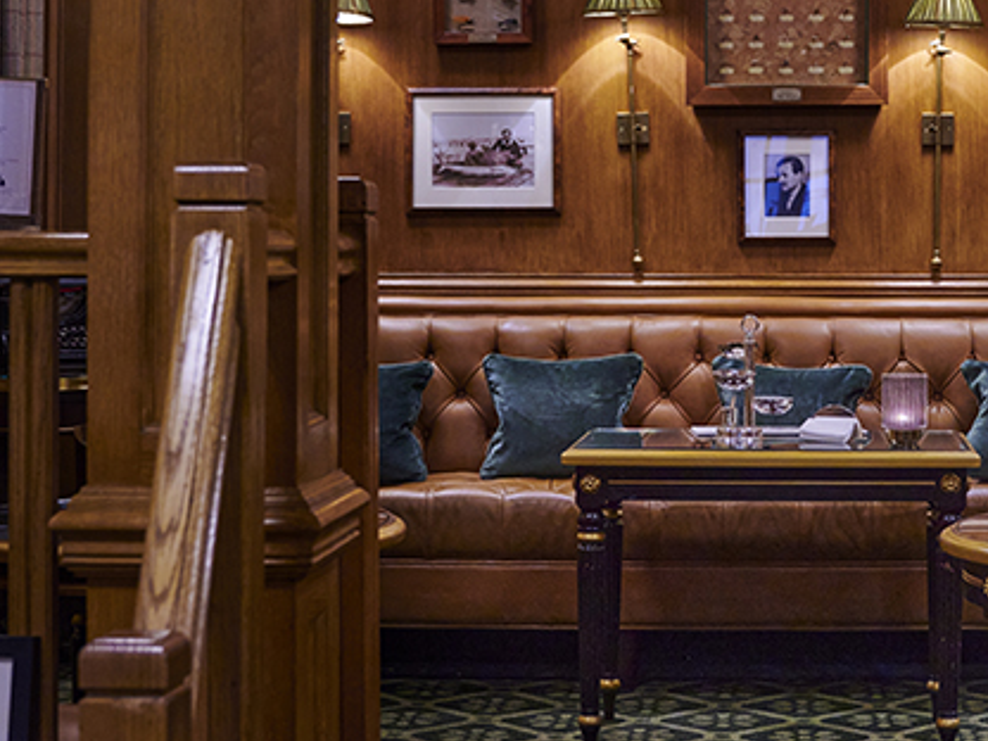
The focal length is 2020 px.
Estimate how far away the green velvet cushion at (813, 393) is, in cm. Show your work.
Endpoints: (754, 384), (871, 384)
Physical size: about 39.5 cm
Apparent size = 871 - 754 = 117 px
Distance = focal length * physical size / apparent size = 2020 * 39.5 / 117 = 682.0 cm
